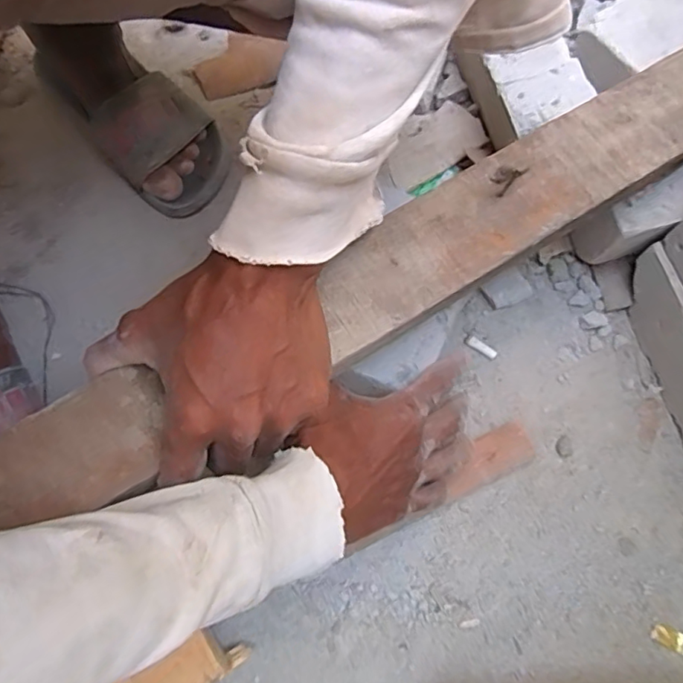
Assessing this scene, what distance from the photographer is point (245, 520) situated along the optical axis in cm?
28.4

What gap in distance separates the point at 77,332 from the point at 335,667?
14.31 inches

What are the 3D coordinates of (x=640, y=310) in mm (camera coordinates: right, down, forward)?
(268, -28, 507)

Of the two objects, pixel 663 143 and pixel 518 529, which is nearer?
pixel 663 143

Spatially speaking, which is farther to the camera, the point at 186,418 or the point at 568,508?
the point at 568,508

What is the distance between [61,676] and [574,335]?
46.5 cm

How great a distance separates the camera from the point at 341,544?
32.0 cm

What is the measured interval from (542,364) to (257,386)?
0.313 m

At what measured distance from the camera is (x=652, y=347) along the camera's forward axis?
0.502 meters

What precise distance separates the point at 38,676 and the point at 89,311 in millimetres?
382

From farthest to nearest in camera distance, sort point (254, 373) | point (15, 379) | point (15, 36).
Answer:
point (15, 36) > point (15, 379) > point (254, 373)

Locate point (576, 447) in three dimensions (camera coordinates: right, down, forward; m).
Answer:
(0.201, 0.091, 0.486)

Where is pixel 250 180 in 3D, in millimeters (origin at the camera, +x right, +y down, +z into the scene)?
(-45, -79, 272)

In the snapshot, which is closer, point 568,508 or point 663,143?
point 663,143

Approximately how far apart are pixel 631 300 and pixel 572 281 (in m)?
0.053

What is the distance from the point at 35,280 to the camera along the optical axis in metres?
0.541

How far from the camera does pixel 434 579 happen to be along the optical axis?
0.446m

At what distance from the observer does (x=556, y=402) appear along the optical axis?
19.69 inches

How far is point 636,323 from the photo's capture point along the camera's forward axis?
515 millimetres

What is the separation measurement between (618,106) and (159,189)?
411 mm

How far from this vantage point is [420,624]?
435 mm

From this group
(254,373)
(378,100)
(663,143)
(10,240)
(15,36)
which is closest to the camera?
(378,100)

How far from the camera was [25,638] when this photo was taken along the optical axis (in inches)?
7.99
